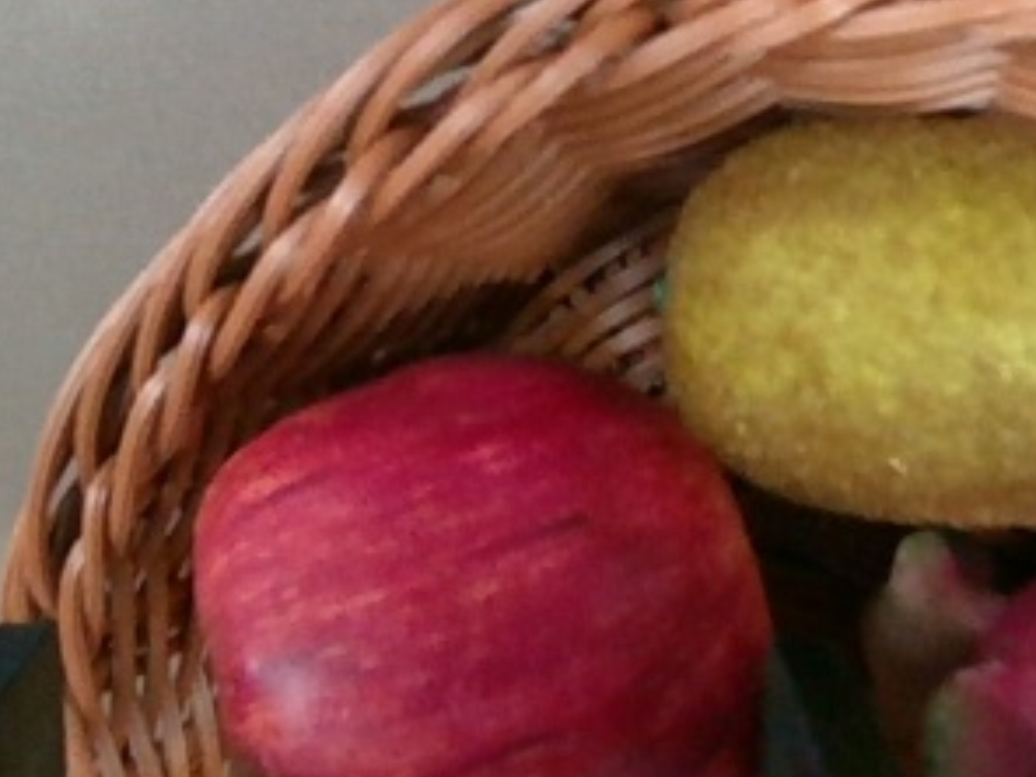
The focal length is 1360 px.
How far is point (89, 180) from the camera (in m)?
0.230
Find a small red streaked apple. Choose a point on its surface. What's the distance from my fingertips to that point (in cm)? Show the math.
Where the fingertips would meet: pixel (411, 727), depth: about 16.4 cm
Small red streaked apple: pixel (481, 663), depth: about 13.6 cm
Forward = object depth - fingertip depth = 13.6 - 16.4 = -2.8 cm
Right of the fingertips: about 0.9 cm
Down from the fingertips: about -1.7 cm
Distance = sqrt(forward^2 + right^2 + down^2) = sqrt((-2.8)^2 + 0.9^2 + (-1.7)^2) = 3.4 cm
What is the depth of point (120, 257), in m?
0.232
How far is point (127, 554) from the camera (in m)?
0.174
